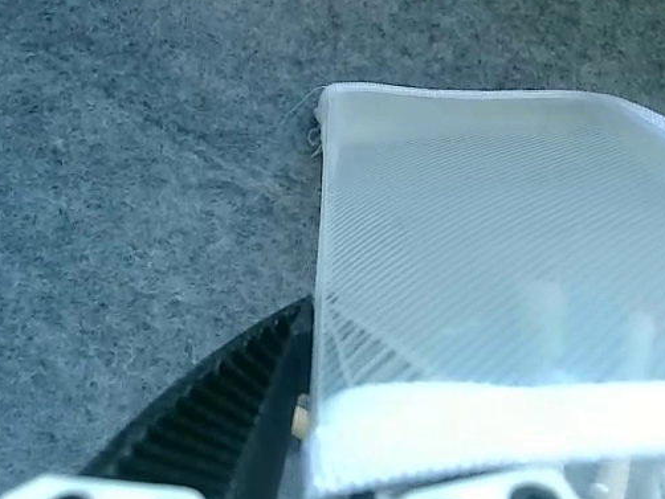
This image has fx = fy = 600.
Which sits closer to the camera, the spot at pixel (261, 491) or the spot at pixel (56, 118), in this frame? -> The spot at pixel (261, 491).
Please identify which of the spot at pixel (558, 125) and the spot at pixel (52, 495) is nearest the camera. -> The spot at pixel (52, 495).
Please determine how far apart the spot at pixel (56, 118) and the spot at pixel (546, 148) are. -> Approx. 21.0 centimeters.
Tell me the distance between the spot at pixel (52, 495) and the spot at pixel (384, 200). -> Approx. 17.7 centimeters.
